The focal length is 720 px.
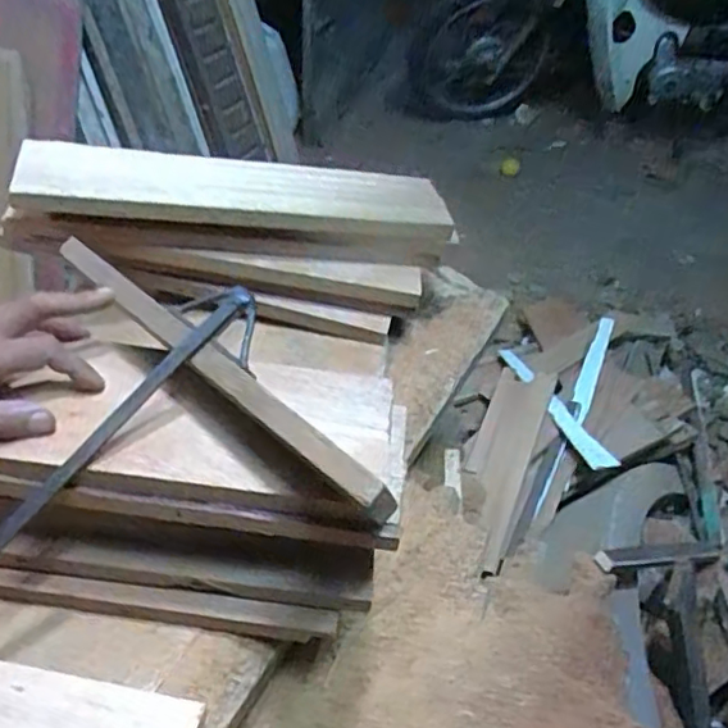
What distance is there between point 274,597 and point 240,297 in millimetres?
216

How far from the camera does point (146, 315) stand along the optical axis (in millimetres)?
496

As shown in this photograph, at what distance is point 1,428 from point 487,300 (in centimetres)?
60.2

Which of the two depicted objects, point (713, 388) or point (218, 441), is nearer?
point (218, 441)

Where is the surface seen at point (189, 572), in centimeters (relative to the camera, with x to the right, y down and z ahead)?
(-12.6, 15.0, 51.7)

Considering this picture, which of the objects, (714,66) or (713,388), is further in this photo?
(714,66)

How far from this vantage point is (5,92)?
1547mm

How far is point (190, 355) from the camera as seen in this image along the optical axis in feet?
1.563

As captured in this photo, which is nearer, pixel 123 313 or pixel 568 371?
pixel 123 313

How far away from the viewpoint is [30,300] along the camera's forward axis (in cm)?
46.7

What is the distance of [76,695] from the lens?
400mm

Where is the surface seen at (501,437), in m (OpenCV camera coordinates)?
(0.279, 0.149, 1.457)

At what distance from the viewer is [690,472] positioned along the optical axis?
142.6 centimetres

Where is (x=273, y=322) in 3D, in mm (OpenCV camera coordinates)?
(-99, -46, 790)

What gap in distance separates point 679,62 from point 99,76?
5.970 ft

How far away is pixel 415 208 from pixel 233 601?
459 mm

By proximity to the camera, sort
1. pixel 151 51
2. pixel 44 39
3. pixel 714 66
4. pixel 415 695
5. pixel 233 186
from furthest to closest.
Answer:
pixel 714 66 > pixel 151 51 > pixel 44 39 > pixel 233 186 > pixel 415 695

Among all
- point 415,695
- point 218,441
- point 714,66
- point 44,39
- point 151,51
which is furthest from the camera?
point 714,66

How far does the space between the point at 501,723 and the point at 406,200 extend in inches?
20.54

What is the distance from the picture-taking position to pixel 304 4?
7.833 ft

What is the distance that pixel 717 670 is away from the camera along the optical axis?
121.1cm

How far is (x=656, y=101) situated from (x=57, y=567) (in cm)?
253.8

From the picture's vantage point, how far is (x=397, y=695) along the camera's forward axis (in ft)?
1.962
